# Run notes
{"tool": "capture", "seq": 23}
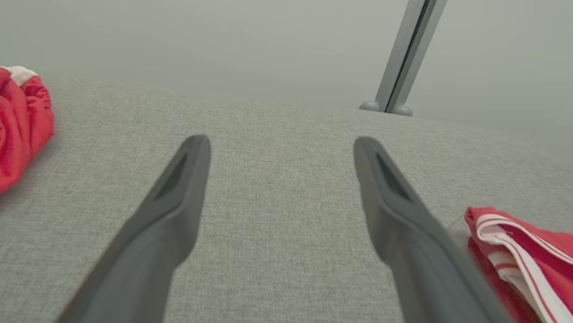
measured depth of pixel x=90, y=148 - 297 mm
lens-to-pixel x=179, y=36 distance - 666 mm
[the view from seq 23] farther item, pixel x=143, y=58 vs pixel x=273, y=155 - pixel x=143, y=58
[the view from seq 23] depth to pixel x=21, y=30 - 652 mm
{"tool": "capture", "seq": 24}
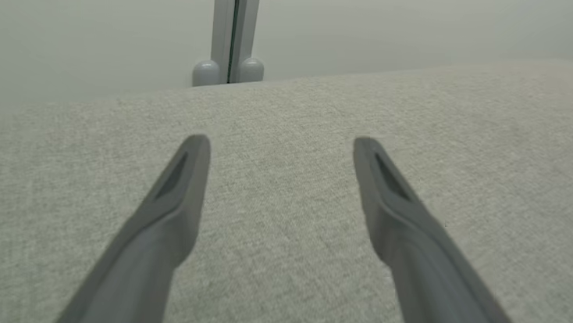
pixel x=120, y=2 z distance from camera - 440 mm
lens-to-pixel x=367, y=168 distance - 92 mm
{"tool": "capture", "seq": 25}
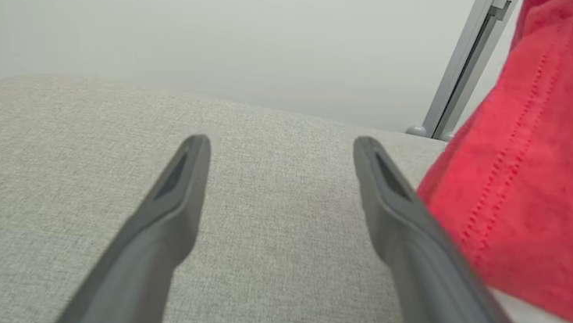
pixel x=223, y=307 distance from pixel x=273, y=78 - 556 mm
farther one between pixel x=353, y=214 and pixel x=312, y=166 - pixel x=312, y=166
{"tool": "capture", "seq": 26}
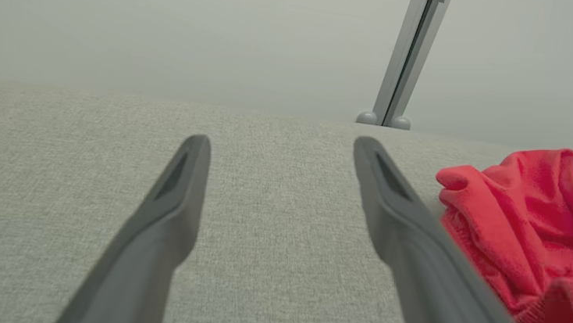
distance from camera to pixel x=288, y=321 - 214 mm
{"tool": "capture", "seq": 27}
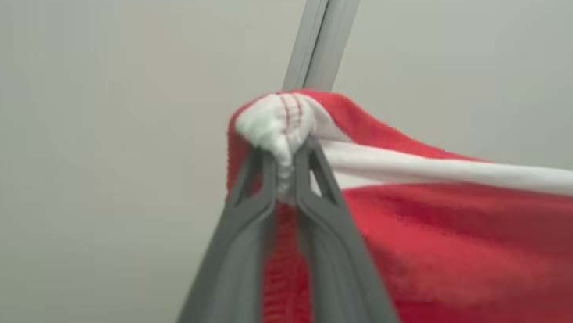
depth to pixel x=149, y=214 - 454 mm
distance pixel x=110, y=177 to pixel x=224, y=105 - 147 mm
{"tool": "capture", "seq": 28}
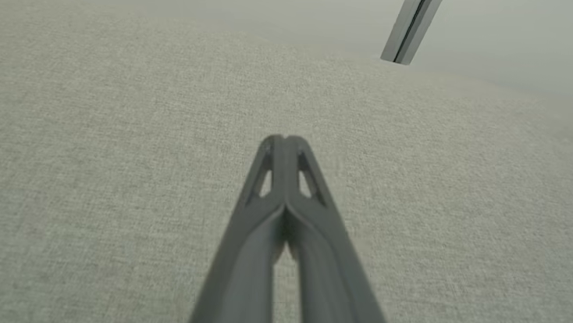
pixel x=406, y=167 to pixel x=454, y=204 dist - 39 mm
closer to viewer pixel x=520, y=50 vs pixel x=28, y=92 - pixel x=28, y=92
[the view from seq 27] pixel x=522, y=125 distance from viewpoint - 633 mm
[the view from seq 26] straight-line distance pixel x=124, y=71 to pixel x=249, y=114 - 397 mm
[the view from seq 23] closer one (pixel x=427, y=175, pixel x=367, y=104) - pixel x=427, y=175
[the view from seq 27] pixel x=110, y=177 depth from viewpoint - 422 mm
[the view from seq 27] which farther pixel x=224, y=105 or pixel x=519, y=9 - pixel x=519, y=9
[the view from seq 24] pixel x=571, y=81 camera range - 372 mm
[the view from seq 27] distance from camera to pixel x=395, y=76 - 509 mm
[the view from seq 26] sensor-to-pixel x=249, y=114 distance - 404 mm
